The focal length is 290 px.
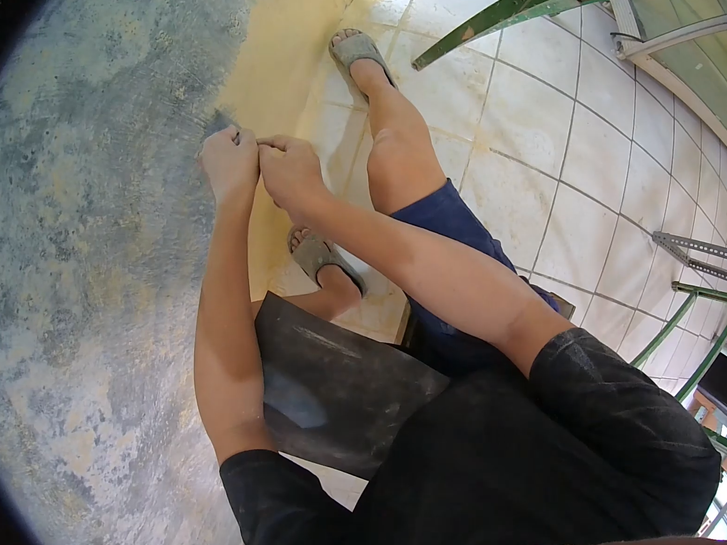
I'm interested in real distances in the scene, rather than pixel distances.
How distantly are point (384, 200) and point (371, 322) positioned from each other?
22.89 inches

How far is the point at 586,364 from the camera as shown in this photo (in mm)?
185

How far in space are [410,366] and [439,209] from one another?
0.694ft

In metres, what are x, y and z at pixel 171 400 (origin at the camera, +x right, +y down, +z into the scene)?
(-0.368, 0.236, 0.410)

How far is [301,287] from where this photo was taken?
86.6cm

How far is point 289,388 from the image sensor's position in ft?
1.091

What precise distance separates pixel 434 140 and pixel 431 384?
62.6cm

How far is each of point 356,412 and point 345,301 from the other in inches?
13.74

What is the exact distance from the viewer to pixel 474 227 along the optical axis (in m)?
0.320

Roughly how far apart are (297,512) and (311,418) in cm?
15.2

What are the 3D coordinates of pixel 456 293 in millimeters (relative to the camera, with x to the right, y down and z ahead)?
(95, 22, 285)

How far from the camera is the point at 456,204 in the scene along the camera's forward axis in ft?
1.043

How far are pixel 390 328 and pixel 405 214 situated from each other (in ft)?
2.007

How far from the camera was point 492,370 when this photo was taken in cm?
29.2

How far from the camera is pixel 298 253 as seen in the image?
2.474 ft

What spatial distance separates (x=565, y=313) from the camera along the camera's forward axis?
46.3 cm

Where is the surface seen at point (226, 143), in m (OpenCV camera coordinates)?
(-0.170, -0.155, 0.297)

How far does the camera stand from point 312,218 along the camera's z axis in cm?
30.4
